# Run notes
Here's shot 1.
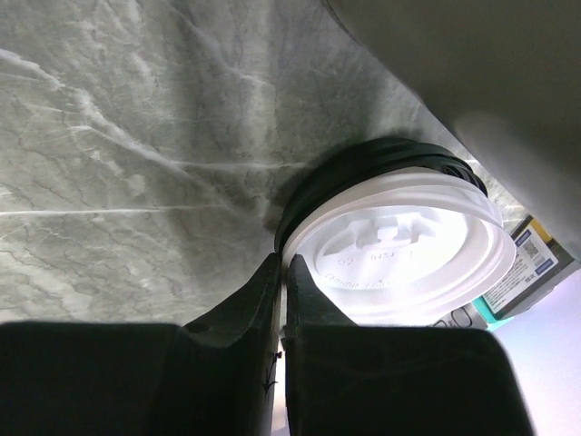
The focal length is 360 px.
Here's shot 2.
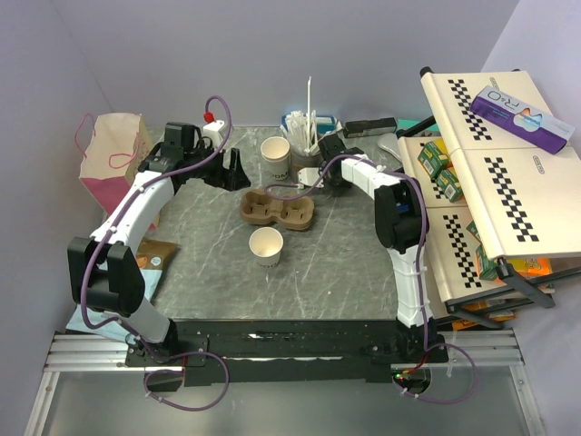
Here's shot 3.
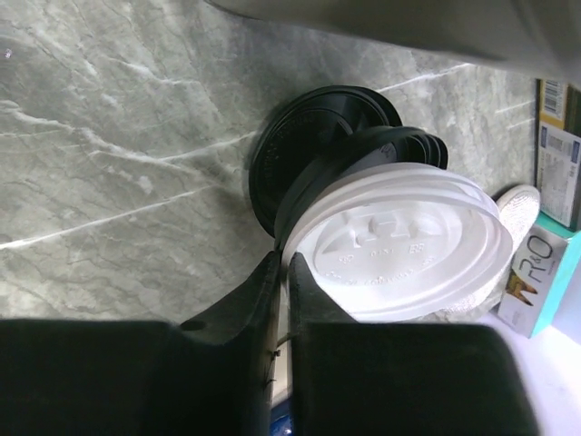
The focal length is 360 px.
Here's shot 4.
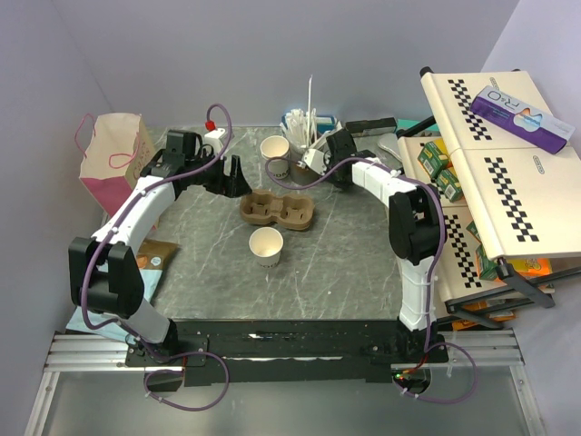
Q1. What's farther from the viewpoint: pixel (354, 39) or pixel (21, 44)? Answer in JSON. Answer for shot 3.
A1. {"result": "pixel (354, 39)"}

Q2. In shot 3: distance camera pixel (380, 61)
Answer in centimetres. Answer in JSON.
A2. {"result_cm": 19.1}

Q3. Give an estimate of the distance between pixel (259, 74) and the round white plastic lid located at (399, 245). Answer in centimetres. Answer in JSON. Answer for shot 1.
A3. {"result_cm": 10.2}

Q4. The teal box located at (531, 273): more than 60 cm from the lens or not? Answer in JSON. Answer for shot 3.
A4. {"result": false}

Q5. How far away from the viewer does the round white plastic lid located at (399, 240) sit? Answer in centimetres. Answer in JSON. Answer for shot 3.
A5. {"result_cm": 16.9}

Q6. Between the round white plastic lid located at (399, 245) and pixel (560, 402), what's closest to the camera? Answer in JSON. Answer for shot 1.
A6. {"result": "round white plastic lid located at (399, 245)"}

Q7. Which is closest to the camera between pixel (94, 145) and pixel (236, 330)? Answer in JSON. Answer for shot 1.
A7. {"result": "pixel (236, 330)"}

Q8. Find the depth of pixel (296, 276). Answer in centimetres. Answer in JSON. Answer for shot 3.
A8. {"result_cm": 11.3}

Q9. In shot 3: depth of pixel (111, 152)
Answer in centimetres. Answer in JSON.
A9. {"result_cm": 14.9}

